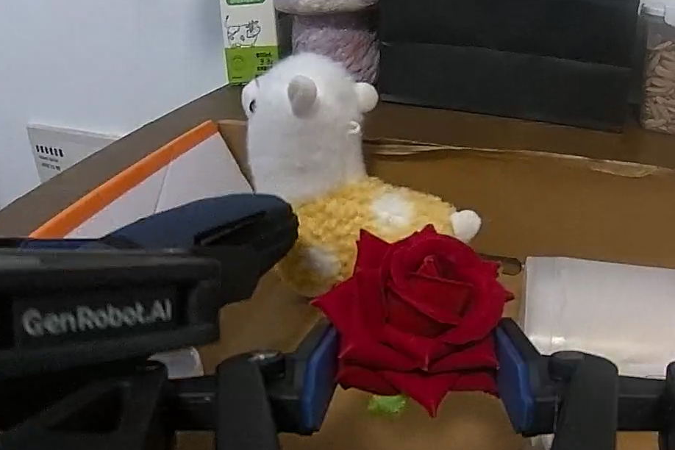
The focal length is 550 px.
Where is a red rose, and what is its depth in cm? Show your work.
Position in the image: (417, 310)
Endpoints: (388, 395), (440, 233)
Size in pixels = sqrt((440 - 388)^2 + (395 - 233)^2) = 170 px
Real size ≈ 4.4 cm
Depth = focal length * real size / size in pixels = 550 * 4.4 / 170 = 14.2 cm
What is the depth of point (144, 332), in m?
0.10
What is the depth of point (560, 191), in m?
0.28
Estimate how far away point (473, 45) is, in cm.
52.0
